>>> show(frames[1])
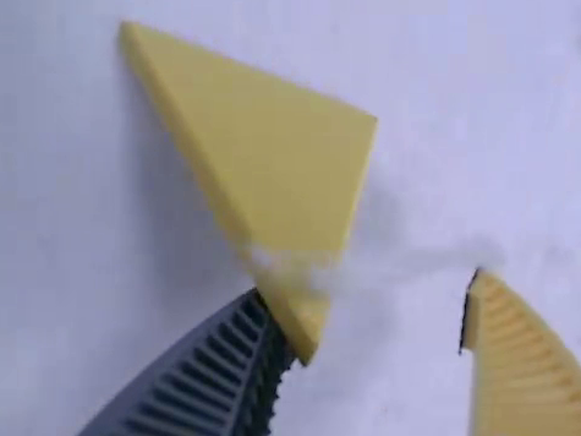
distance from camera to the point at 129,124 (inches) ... 6
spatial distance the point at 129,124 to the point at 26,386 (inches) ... 3
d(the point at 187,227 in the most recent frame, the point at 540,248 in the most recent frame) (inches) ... 4
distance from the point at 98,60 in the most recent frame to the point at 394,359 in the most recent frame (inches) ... 4
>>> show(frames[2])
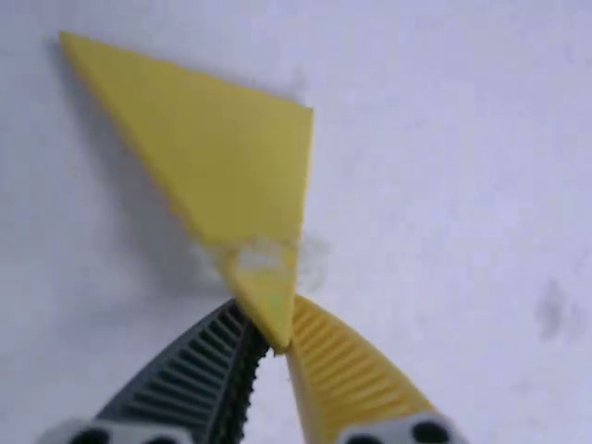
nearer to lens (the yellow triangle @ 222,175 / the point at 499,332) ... yellow triangle @ 222,175
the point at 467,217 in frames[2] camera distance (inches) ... 6
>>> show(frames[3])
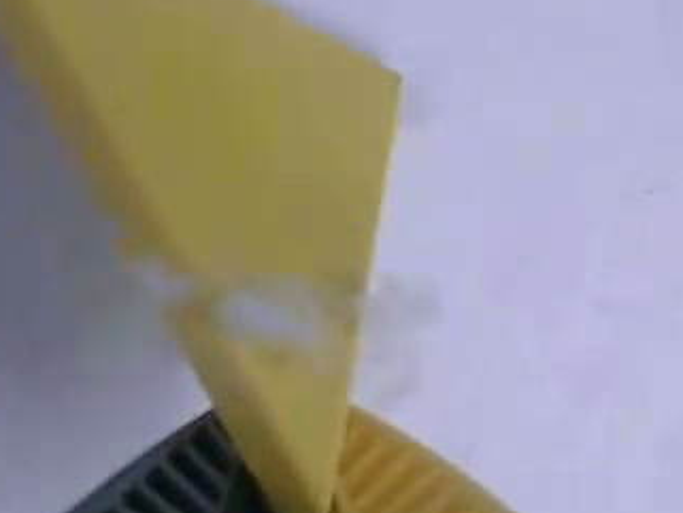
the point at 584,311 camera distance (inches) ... 6
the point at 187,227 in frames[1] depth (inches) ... 6
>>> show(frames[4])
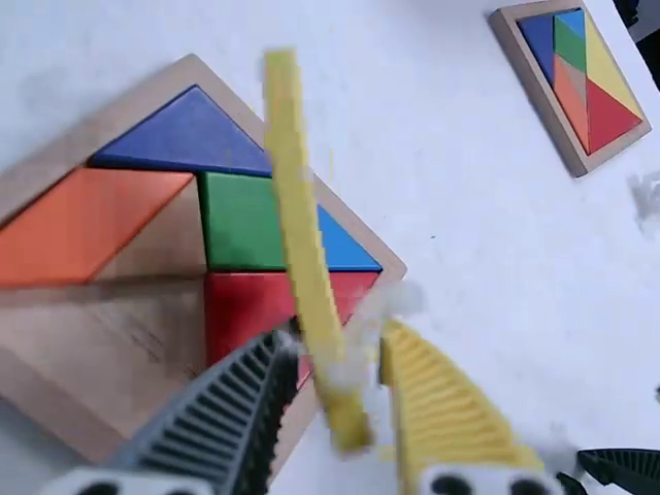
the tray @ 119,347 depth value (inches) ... 6
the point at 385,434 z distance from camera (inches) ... 7
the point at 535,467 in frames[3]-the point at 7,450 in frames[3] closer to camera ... point at 7,450 in frames[3]
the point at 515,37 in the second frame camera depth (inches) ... 6
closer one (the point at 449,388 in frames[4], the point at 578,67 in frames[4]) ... point at 449,388 in frames[4]
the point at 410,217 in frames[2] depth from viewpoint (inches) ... 5
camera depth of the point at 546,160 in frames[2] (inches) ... 6
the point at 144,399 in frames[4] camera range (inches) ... 6
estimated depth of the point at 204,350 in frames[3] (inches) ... 4
